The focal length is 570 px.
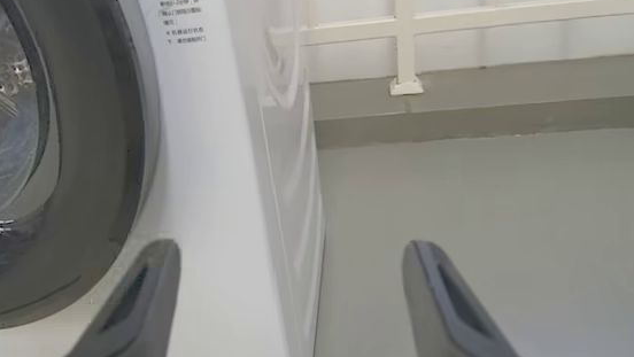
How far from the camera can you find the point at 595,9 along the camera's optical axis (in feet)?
3.914

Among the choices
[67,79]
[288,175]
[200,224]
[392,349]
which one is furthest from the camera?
[392,349]

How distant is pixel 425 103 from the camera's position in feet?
4.083

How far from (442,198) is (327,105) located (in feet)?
1.161

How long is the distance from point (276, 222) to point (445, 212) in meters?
0.563

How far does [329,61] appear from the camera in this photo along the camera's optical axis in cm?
129.5

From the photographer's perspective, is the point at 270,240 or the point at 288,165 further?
the point at 288,165

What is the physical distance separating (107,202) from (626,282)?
0.702m

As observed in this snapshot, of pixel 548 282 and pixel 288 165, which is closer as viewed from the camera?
pixel 288 165

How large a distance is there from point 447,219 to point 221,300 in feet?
1.851

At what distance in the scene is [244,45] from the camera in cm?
41.6

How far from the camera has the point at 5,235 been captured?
1.513 ft

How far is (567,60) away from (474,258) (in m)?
0.708

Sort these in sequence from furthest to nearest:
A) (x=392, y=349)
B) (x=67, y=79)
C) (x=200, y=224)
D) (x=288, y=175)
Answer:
(x=392, y=349), (x=288, y=175), (x=200, y=224), (x=67, y=79)

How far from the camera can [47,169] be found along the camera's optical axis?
0.422 m

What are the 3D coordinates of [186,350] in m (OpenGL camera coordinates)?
(-0.127, -0.169, -0.545)

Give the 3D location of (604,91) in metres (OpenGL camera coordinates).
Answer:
(0.596, 0.181, -1.207)

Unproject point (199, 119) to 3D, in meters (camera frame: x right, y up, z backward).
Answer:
(-0.089, 0.044, -0.423)

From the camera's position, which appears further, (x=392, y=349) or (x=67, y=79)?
(x=392, y=349)

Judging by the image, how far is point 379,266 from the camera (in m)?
0.884

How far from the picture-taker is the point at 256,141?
0.446 metres

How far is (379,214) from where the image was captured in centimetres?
102.3

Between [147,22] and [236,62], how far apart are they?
6.8 cm
